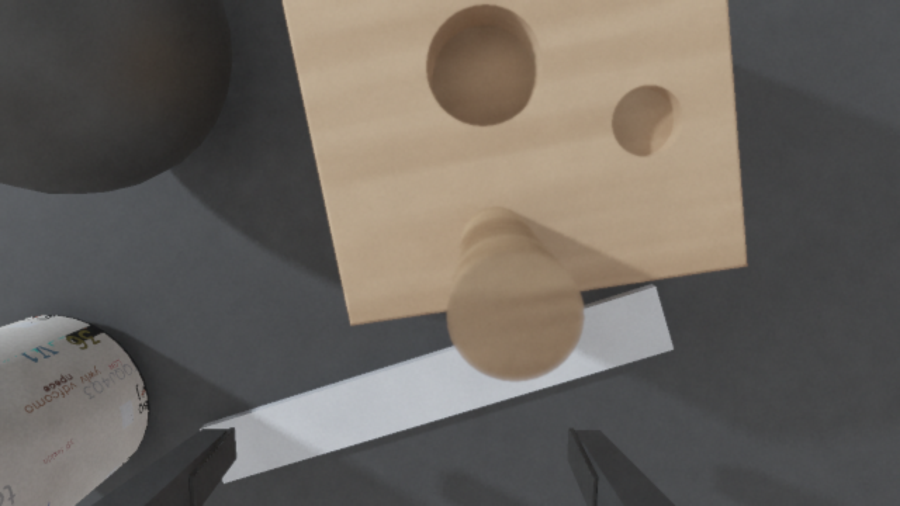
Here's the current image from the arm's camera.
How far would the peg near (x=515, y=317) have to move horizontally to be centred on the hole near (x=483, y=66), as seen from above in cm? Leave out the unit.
2.7

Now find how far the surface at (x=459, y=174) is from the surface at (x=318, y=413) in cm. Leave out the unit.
10.1

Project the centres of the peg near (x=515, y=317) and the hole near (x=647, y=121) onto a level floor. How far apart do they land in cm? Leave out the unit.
3.0

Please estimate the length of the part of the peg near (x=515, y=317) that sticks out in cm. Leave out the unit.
4.2

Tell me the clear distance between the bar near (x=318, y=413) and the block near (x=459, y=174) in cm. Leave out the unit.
1.8

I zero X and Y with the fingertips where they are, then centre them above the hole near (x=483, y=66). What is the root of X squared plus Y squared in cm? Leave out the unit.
8.3

